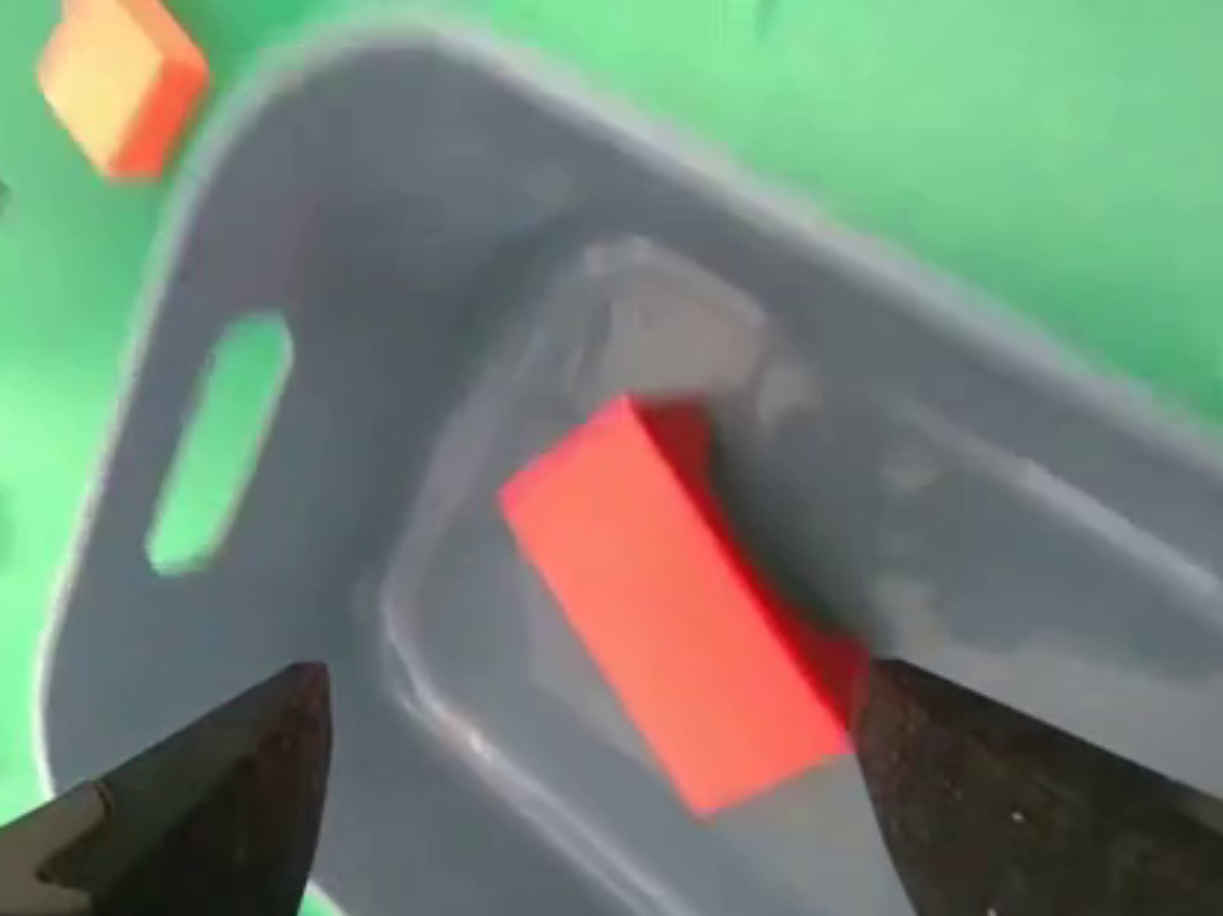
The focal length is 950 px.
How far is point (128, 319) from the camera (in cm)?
24.7
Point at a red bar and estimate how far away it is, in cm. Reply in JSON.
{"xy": [685, 605], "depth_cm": 14.4}
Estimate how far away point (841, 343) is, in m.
0.157
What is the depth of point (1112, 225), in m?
0.137
